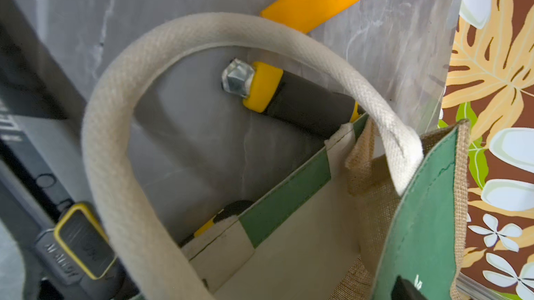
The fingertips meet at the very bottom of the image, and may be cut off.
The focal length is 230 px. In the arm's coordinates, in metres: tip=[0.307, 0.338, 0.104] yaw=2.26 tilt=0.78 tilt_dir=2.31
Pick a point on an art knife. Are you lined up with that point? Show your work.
Art knife: at (72, 244)
Where the gripper would land if it went straight down: (199, 201)
Offset right in the picture ≈ -0.060 m
Offset up in the picture ≈ 0.018 m (as if seen from straight overhead; perspective puts the point's pixel below the landing spot)
Picture right, in the arm's axes = (cos(yaw), sin(yaw)) = (cos(2.26), sin(2.26)) = (-0.636, 0.772)
Picture up, in the arm's axes = (-sin(yaw), cos(yaw)) = (-0.772, -0.636)
Move = offset right × picture right + offset up × picture up = -0.060 × (-0.636, 0.772) + 0.018 × (-0.772, -0.636) = (0.024, -0.058) m
New position = tip + move = (0.307, 0.338) + (0.024, -0.058) = (0.331, 0.280) m
Length of the move = √(0.024² + (-0.058)²) = 0.063 m
Lined up (within 0.02 m)? 0.063 ≥ 0.02, so no
